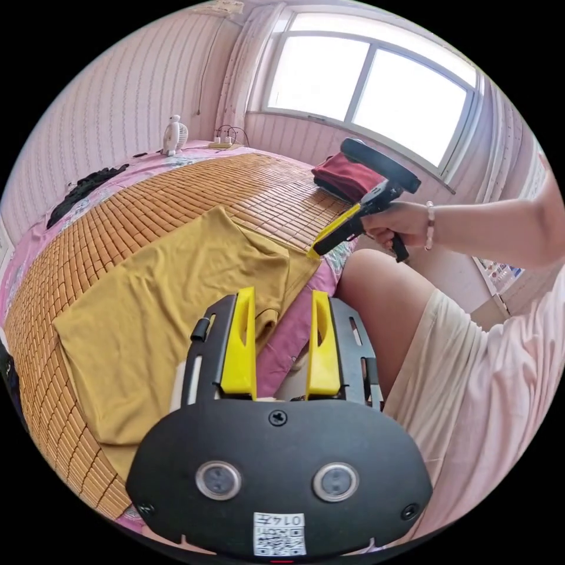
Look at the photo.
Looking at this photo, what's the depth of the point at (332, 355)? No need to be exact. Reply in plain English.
Looking through the camera, the point at (332, 355) is about 75 mm away.
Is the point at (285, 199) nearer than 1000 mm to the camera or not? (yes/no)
Yes.
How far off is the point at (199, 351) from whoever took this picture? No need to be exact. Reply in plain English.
The estimated depth of the point at (199, 351) from the camera is 72 mm.
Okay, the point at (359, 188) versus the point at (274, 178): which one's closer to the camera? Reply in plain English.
In the comparison between the point at (359, 188) and the point at (274, 178), the closer to the camera is the point at (359, 188).
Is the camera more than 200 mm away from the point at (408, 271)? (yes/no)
Yes.
